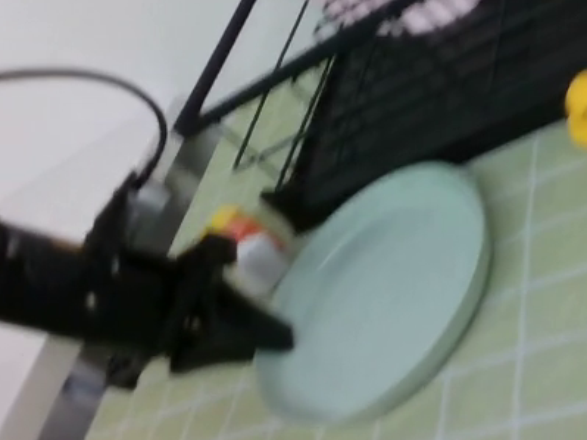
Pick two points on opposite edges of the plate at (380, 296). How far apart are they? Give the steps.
True size ≈ 17.7 cm
Edge pixels: (296, 421), (463, 171)
Apparent size = √((463 − 296)² + (421 − 171)²) = 301 px
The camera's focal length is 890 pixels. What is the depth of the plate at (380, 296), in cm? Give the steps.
Depth = focal length × true size / apparent size = 890 × 17.7 / 301 = 52.3 cm
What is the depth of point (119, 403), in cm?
65.5
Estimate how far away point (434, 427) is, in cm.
44.9
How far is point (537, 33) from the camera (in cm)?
57.3
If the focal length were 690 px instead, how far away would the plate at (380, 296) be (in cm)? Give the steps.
Depth = focal length × true size / apparent size = 690 × 17.7 / 301 = 40.6 cm
